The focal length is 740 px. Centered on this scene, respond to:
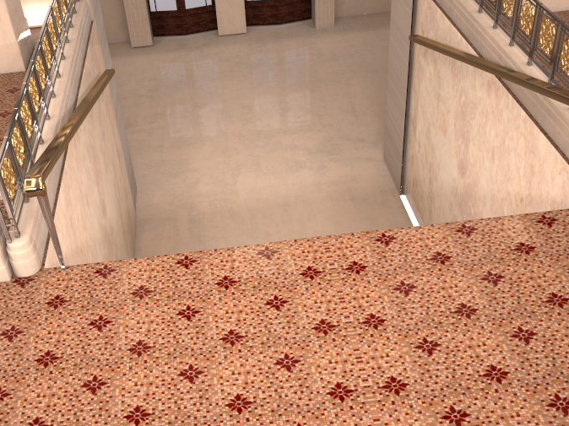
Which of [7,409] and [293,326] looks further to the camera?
[293,326]

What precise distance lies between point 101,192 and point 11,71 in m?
1.59

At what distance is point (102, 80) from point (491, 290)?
17.0ft

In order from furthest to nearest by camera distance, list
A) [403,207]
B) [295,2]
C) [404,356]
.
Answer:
[295,2] → [403,207] → [404,356]

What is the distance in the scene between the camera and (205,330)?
4.54m

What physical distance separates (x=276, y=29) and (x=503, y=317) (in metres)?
13.2

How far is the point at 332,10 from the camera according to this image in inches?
652

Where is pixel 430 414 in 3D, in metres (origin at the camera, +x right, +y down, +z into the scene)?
(0.78, 1.07, 3.92)

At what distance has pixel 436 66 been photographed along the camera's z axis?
29.9 feet

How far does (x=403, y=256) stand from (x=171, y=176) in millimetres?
7390

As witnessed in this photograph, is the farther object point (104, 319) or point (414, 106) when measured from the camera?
point (414, 106)

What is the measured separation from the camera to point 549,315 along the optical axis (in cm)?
453

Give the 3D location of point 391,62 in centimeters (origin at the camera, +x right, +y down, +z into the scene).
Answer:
(150, -210, 1095)

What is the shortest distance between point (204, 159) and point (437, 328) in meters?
8.31

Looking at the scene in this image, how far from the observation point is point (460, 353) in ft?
14.1

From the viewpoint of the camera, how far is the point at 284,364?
14.0 feet

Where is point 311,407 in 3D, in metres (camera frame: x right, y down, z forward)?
(0.15, 1.06, 3.99)

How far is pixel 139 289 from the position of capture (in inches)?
193

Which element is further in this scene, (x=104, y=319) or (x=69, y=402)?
(x=104, y=319)

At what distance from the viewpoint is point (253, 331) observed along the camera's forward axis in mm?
4516

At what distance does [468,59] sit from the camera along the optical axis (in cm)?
735

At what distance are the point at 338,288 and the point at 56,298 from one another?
188 cm

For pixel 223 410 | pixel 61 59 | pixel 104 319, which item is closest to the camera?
pixel 223 410
